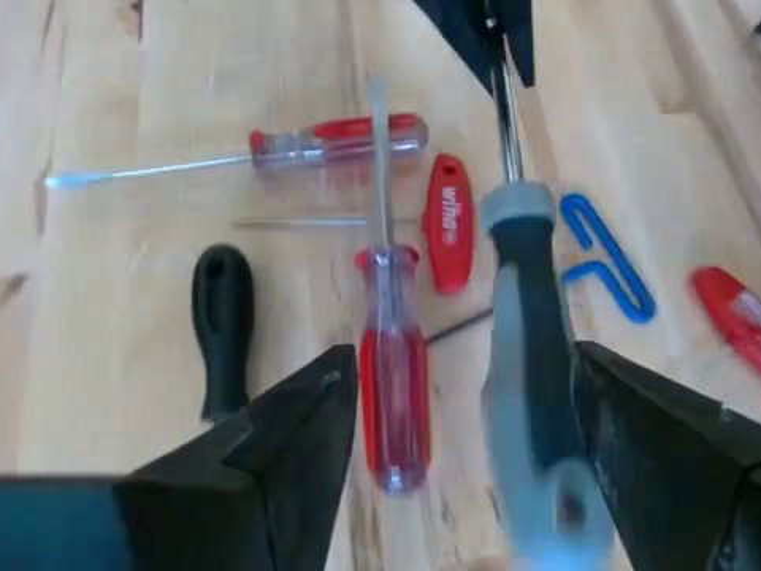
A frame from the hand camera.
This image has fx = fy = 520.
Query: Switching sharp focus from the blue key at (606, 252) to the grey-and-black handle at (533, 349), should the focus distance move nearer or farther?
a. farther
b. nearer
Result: b.
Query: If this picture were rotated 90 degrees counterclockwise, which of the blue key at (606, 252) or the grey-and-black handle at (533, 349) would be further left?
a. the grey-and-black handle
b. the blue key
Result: b.
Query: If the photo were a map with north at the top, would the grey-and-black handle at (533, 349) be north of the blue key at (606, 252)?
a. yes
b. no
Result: b.
